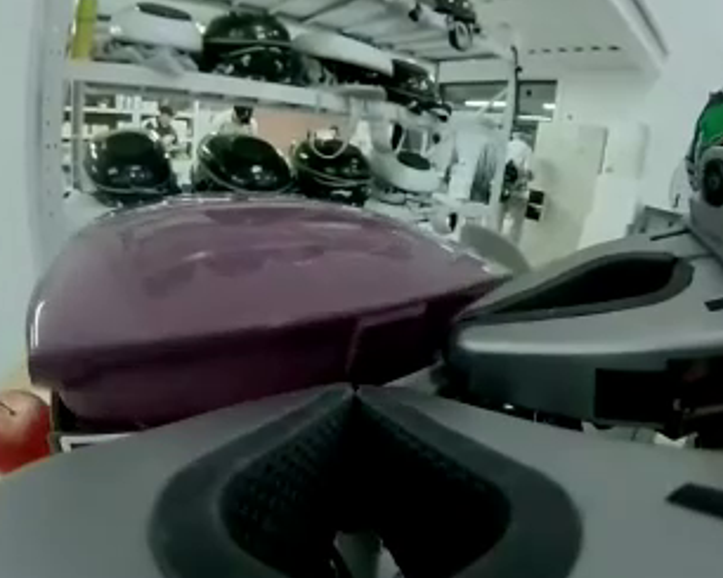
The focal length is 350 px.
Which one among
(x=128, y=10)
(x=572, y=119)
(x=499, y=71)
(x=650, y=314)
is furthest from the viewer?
(x=499, y=71)

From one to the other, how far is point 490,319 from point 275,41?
1.110m

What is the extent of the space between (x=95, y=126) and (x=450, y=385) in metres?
5.913

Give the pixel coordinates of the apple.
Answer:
(15, 428)

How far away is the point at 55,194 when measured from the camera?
735 millimetres

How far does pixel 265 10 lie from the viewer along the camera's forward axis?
4.099 ft

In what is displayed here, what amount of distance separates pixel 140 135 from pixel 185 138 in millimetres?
4135

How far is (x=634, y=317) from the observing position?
0.316 ft

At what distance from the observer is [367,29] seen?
4.706 ft

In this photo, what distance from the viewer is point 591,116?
366.2cm

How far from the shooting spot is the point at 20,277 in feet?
2.212

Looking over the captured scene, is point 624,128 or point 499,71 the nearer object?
point 624,128

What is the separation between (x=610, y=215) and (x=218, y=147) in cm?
424.9

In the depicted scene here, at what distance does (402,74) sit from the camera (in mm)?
1228

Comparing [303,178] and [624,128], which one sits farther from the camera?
[624,128]

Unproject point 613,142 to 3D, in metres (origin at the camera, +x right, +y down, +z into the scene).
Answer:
(3.018, -1.597, 3.503)

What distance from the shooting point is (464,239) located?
4.010 feet

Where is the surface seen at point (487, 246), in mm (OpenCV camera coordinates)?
(416, -131, 1138)

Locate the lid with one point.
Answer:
(251, 300)
